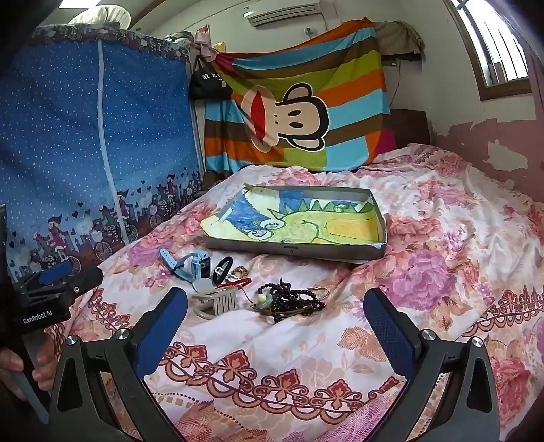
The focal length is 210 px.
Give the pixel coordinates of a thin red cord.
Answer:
(238, 282)

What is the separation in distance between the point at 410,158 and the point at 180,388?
155.7cm

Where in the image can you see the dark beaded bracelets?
(299, 299)

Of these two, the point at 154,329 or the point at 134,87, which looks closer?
the point at 154,329

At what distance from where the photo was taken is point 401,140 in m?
1.363

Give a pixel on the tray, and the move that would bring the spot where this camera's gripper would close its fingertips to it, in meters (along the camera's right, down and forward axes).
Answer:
(381, 249), offset (0.174, -0.004, 0.176)

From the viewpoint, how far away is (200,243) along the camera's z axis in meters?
0.435

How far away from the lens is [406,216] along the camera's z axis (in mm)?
422

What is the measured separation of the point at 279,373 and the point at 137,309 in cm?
25.0

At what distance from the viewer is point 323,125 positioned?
1403mm

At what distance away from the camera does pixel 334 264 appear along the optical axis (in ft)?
1.122

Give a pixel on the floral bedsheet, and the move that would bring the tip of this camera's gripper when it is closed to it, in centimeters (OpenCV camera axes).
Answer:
(442, 272), offset (25.3, 2.8, 10.3)

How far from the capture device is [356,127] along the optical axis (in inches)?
50.49

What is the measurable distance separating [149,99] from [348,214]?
1212 millimetres

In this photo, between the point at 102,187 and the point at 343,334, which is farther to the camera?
the point at 102,187

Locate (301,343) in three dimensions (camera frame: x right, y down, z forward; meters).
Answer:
(0.027, 0.108, 0.175)

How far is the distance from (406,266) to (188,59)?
1.850m

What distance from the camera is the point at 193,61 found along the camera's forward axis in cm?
118.7

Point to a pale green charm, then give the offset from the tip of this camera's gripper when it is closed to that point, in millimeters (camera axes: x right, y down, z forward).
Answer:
(262, 299), offset (-15, 49, 118)

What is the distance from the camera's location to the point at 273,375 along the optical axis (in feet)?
0.484

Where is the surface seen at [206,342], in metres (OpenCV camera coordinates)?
(-0.068, 0.115, 0.183)

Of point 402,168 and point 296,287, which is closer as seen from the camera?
point 296,287
